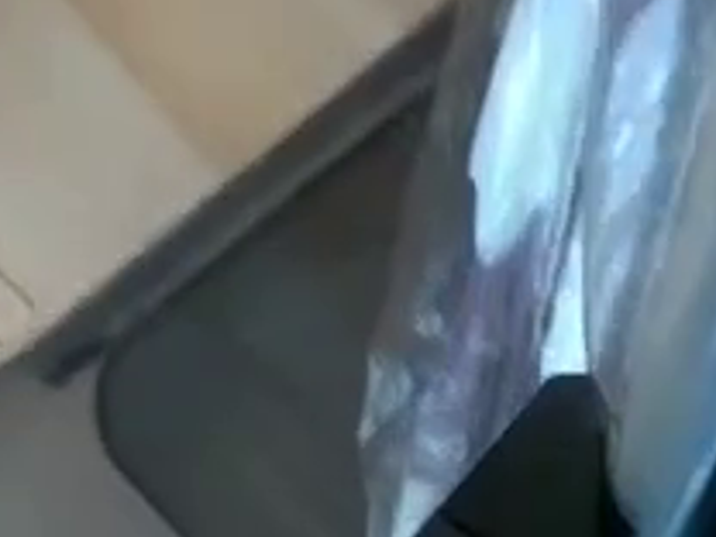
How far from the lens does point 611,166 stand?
11.9cm

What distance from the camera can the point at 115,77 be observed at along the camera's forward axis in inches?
8.25

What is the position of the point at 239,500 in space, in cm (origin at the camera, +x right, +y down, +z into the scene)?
(-2.2, 4.5, 22.6)

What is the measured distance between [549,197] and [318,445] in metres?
0.106

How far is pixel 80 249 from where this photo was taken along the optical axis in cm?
21.9

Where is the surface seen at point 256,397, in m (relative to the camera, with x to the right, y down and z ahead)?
(-0.018, 0.025, 0.220)

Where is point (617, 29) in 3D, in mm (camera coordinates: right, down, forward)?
(28, -26, 118)

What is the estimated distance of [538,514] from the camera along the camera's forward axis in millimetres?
74

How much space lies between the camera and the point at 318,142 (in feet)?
0.676

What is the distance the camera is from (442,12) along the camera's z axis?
0.641 feet

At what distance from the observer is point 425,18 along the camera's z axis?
19.7 cm

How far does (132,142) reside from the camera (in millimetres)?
212

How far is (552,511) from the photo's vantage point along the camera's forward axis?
74 mm
